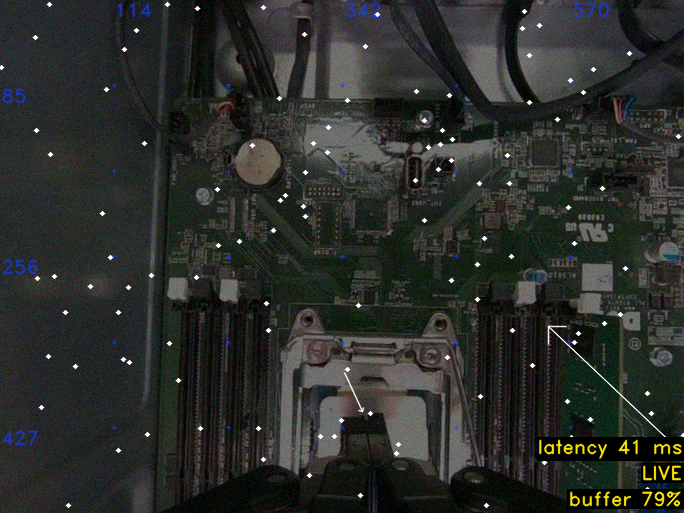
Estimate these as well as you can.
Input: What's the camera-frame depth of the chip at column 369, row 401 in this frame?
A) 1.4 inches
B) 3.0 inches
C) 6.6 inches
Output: C
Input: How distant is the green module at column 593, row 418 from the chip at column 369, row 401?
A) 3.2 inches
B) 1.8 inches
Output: A
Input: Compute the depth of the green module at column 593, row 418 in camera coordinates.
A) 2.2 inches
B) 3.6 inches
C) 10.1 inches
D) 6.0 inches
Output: D
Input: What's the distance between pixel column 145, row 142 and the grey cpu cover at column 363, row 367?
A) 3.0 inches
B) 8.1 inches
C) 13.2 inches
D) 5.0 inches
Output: D
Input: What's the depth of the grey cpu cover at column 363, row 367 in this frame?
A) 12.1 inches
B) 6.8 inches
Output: B
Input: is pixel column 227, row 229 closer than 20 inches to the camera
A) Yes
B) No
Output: A
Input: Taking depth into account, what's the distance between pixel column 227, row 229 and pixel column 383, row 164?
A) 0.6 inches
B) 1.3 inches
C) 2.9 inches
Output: C
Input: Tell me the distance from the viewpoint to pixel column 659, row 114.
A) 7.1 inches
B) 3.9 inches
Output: A
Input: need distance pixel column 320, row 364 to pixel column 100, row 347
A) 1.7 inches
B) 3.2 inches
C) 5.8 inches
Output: B
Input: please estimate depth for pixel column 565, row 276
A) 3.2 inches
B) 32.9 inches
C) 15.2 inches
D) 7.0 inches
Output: D
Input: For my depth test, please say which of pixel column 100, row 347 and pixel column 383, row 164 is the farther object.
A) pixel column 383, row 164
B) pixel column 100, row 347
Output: A
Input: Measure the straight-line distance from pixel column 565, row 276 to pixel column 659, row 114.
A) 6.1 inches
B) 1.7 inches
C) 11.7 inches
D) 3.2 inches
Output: D
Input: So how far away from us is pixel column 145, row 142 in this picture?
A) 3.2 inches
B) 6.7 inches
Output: B
